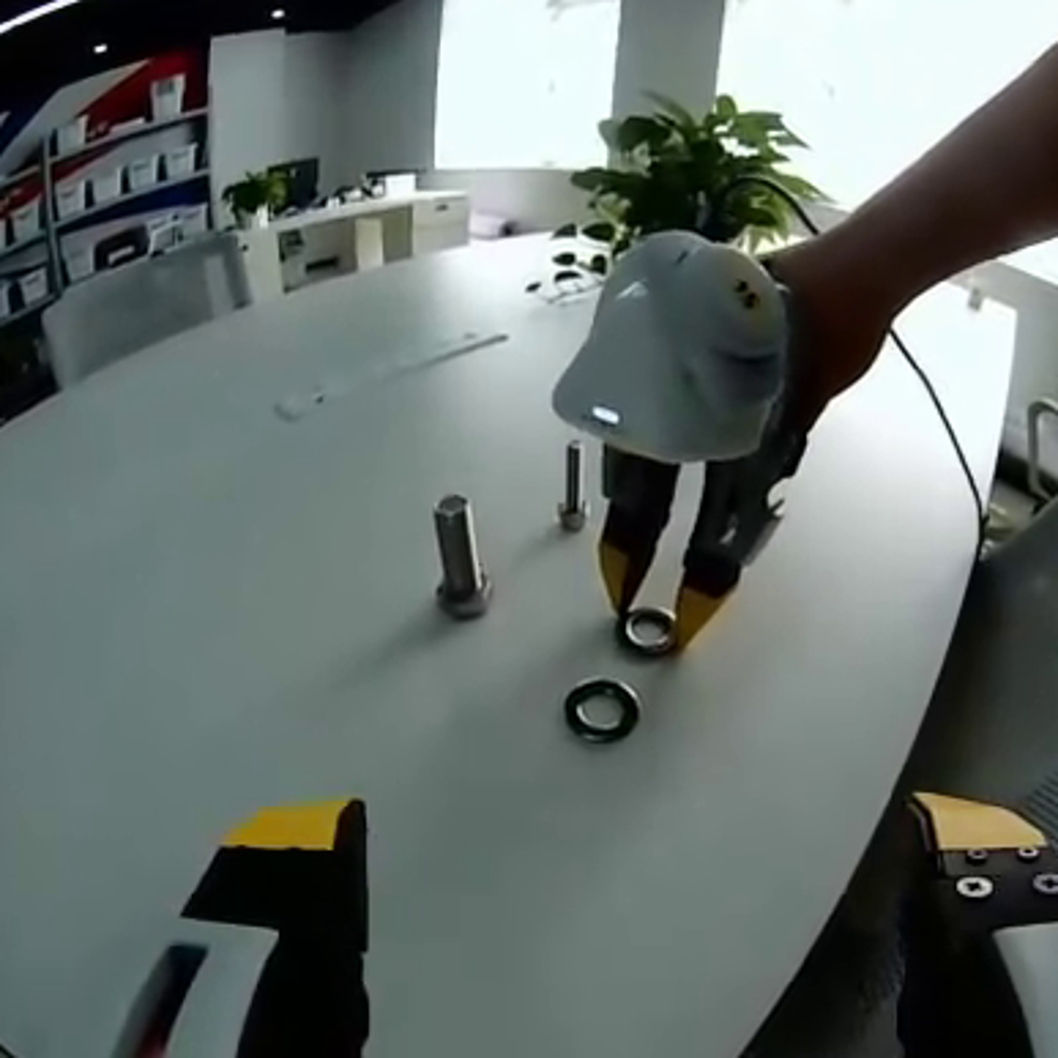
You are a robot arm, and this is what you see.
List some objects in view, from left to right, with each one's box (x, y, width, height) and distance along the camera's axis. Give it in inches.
green potted plant: [221, 169, 66, 58]; 105.4 in
metal bolt: [435, 495, 57, 126]; 12.1 in
green potted plant: [528, 93, 298, 200]; 31.3 in
metal bolt: [558, 440, 30, 93]; 14.7 in

